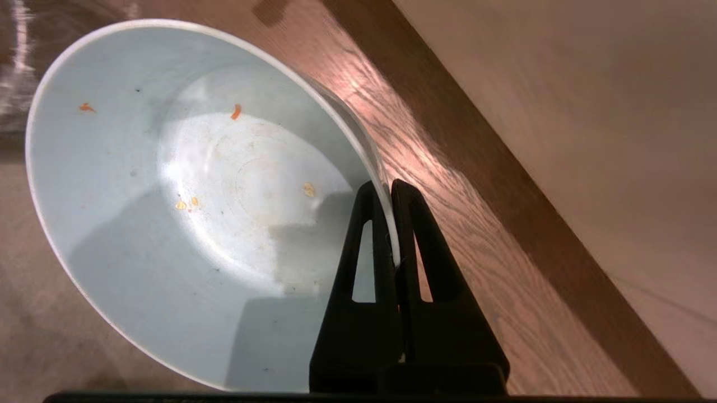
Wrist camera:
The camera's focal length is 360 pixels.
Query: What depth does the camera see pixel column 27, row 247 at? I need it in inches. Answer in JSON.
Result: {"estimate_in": 22.4}
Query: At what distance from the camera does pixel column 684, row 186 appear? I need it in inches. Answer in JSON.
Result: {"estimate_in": 9.4}
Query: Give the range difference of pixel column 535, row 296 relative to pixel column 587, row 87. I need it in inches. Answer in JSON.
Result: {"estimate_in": 14.1}
